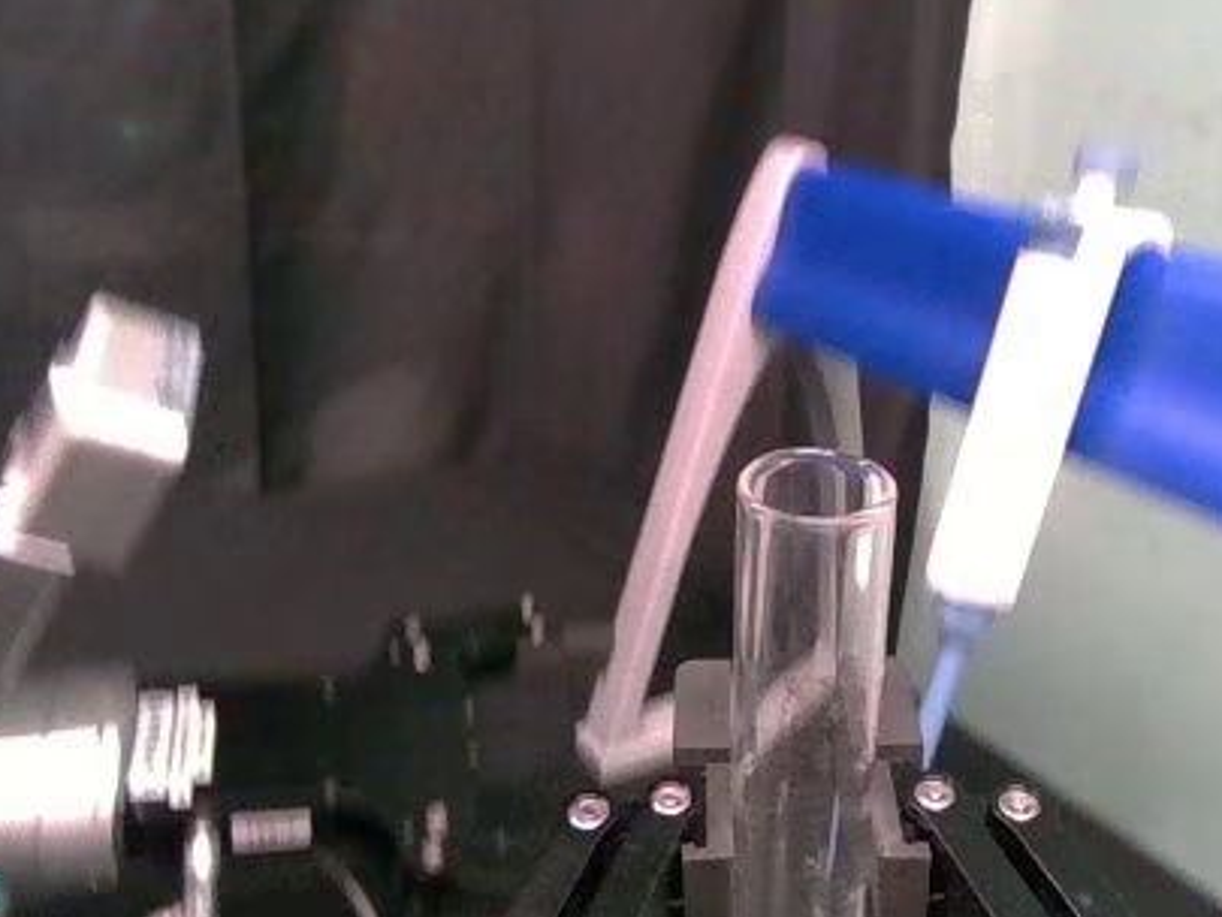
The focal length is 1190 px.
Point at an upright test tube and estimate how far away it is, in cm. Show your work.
Pixel: (801, 692)
Edges: (730, 696), (878, 701)
Size in pixels = √((878 − 730)² + (701 − 696)²) = 148 px
True size ≈ 1.7 cm
Depth = focal length × true size / size in pixels = 1190 × 1.7 / 148 = 13.7 cm
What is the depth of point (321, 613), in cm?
63.3
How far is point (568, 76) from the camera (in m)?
0.784
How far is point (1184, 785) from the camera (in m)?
0.856
